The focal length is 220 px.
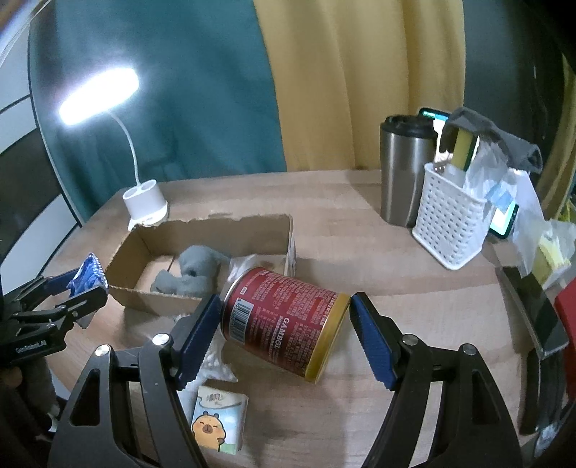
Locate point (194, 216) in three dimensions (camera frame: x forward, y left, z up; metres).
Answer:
(0.428, 0.183, 0.043)

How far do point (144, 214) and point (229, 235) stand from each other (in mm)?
281

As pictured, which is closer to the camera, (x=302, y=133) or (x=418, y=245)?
(x=418, y=245)

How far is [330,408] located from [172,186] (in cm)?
62.3

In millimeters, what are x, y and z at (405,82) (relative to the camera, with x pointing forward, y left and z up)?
(356, -273, 349)

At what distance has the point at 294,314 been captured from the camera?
4.10 inches

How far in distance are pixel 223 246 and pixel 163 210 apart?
237 millimetres

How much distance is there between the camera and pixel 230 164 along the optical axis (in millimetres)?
531

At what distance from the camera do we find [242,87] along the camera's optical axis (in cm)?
38.3

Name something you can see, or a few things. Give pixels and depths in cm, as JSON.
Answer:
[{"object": "red can", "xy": [284, 324], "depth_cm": 10.2}, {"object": "small cartoon tissue packet", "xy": [220, 421], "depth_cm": 13.8}, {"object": "steel tumbler", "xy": [403, 173], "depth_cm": 26.8}, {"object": "box", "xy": [212, 230], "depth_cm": 29.6}, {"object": "grey cloth", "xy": [196, 272], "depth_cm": 25.6}]

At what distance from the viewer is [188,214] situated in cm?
43.9

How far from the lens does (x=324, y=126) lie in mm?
423

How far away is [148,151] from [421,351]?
0.698 metres

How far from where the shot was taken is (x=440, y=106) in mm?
329

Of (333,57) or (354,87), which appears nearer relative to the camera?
(333,57)

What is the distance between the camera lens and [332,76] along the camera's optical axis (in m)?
0.335

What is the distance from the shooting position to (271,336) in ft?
0.337

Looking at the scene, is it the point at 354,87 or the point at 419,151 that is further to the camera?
the point at 354,87
